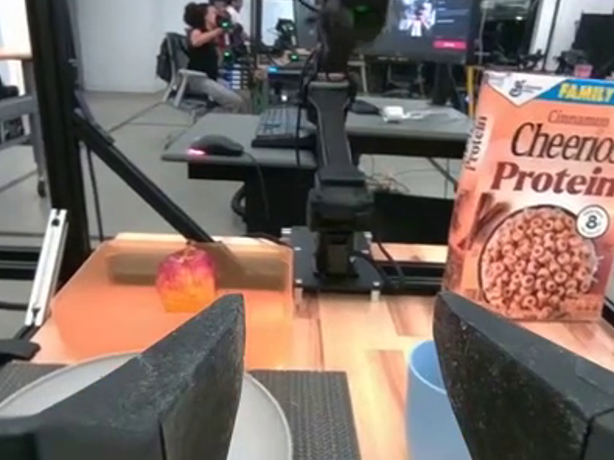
Input: camera to the orange cereal box at 551,198 distance pls
Report lengths in mm. Format: JSON
Output: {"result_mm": 621}
Input: What distance is the surface at 98,3 from the camera at? Report lengths in mm. Format: JSON
Output: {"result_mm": 4994}
Input: Tell me whether the surface at 401,398 is closer to the camera than the surface at 566,22. Format: JSON
Output: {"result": true}
Input: camera to the surface at 512,395 distance pls
Report lengths in mm. Format: JSON
Output: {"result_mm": 75}
Input: Which is at a greater distance from the camera, the surface at 566,356 or the surface at 341,412? Format: JSON
Output: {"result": "surface at 341,412"}
Input: Camera-to-surface at 454,379 range? Report lengths in mm. Format: JSON
Output: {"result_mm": 95}
Input: Now find how far the surface at 512,395 is from the orange cereal box at 551,198. Report lengths in mm. Format: JSON
Output: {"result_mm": 612}
